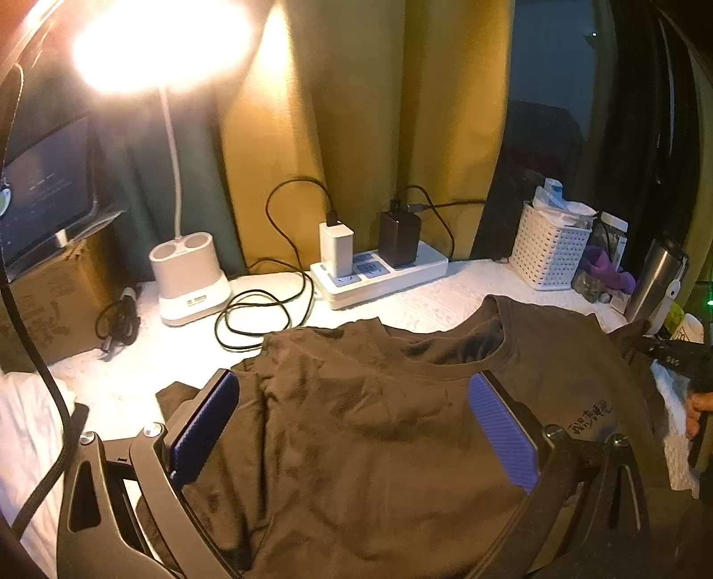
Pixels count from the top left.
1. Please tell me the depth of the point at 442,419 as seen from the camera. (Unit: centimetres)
20.0cm.
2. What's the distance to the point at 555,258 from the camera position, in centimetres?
32.6cm.
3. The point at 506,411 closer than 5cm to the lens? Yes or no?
No.
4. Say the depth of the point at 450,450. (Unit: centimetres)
18.4cm.
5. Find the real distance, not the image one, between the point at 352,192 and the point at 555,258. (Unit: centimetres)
30.8cm.
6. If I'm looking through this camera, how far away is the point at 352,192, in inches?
12.9in.
